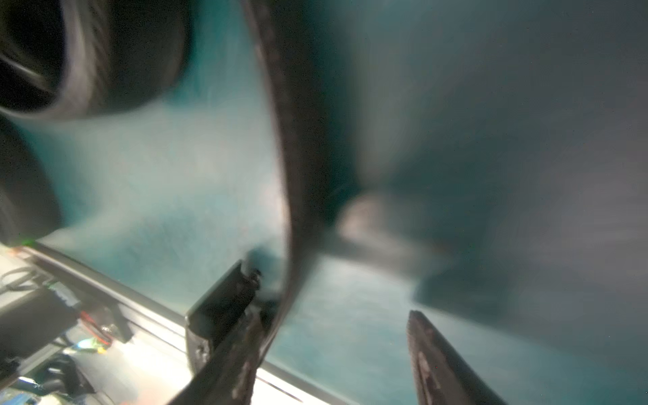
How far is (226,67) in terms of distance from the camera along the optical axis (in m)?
0.090

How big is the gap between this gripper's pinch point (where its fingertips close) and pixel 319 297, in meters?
0.035

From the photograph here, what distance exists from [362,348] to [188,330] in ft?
0.303

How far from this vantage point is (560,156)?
6.8 centimetres

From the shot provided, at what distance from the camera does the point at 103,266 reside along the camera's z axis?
25.5 centimetres

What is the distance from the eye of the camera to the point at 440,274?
0.096m

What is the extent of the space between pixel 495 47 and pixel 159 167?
16.2cm

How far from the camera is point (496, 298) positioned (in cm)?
9.1

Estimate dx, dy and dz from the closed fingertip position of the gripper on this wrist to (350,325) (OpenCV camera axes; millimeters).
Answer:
(12, 16, 34)

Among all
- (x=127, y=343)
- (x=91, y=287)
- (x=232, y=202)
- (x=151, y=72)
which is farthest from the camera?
(x=127, y=343)

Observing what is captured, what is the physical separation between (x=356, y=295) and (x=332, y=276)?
0.015 metres

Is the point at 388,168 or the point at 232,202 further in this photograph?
the point at 232,202

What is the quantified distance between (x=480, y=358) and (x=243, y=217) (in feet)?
0.432

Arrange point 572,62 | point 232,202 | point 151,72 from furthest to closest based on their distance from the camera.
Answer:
point 232,202, point 151,72, point 572,62

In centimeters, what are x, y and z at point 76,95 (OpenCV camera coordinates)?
(-8.0, -3.1, 7.2)

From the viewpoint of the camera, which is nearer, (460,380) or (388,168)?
(460,380)

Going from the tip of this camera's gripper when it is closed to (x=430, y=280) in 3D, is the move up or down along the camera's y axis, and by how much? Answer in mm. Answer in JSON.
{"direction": "up", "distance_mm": 18}

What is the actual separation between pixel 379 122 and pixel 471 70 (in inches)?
1.21

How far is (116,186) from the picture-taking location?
162mm

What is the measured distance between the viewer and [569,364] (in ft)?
0.295

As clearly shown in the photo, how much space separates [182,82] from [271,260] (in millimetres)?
92

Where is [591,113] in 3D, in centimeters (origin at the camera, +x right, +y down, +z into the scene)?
(7.3, -2.2, 6.2)

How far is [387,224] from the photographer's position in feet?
0.323

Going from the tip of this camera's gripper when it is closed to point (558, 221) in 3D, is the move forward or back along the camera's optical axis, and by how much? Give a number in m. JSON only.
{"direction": "back", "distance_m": 0.021}

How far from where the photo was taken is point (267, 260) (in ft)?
0.435

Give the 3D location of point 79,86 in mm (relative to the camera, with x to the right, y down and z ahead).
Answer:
(-77, -32, 70)
